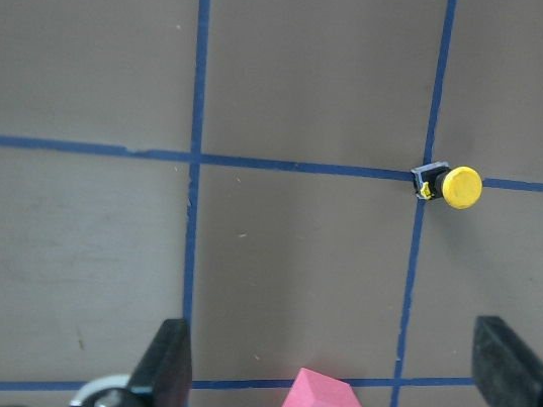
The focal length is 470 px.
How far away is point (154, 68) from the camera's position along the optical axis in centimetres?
44.3

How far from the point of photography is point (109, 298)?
0.475 metres

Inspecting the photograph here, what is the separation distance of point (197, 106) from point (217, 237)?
13.0cm

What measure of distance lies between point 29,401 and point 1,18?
0.363 meters

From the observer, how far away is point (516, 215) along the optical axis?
1.699ft

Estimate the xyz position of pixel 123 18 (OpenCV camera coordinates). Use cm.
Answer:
(-13.2, -16.5, 43.3)

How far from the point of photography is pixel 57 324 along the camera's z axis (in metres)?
0.473

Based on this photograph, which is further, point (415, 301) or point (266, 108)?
point (415, 301)

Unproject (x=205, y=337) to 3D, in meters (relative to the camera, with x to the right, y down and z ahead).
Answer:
(-0.068, 0.140, 0.495)

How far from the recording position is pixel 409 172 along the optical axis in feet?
1.614

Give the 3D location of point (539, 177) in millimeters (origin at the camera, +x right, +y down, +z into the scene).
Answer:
(299, -30, 513)

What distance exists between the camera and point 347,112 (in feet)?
1.552

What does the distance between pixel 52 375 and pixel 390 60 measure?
1.518 feet

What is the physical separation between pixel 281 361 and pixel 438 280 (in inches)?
7.68

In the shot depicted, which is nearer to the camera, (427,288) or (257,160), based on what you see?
(257,160)

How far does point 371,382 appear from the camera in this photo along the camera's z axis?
1.732 feet

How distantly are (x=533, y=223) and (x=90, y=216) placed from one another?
1.555 ft

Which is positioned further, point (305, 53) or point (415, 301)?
point (415, 301)

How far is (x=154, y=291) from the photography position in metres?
0.480

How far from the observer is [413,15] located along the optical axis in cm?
46.5

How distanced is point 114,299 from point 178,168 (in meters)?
0.146
